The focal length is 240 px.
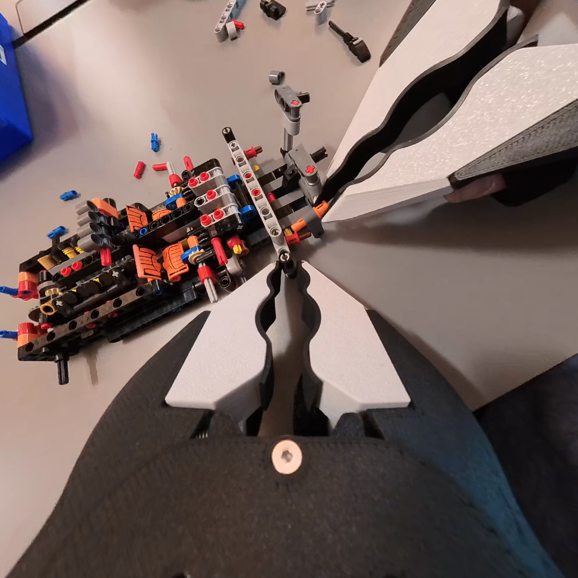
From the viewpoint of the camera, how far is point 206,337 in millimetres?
82

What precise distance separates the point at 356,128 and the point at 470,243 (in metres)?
0.10

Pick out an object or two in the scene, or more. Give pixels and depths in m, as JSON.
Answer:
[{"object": "long light-grey beam", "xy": [256, 194], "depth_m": 0.149}, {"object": "black pin", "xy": [290, 271], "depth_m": 0.144}, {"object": "long black Lego chassis", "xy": [94, 300], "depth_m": 0.149}, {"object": "blue bin", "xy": [12, 109], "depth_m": 0.243}]

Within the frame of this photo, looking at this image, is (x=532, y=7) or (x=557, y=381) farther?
(x=557, y=381)

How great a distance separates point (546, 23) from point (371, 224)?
97 millimetres

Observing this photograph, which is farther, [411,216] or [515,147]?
[411,216]

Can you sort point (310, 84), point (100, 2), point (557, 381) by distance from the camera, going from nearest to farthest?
point (557, 381)
point (310, 84)
point (100, 2)

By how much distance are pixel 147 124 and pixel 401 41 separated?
22.5 centimetres

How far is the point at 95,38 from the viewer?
0.28m

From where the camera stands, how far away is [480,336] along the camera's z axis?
13.1 centimetres

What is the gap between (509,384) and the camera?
123 mm

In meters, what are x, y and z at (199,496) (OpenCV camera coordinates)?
(-0.016, 0.038, 0.044)

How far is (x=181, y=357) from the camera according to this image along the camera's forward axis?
2.97 inches

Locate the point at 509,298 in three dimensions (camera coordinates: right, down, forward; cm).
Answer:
(12.1, 0.5, 13.3)

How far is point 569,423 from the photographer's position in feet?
0.34

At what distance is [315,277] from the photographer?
114 millimetres

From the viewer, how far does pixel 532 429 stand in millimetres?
113

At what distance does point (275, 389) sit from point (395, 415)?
94 mm
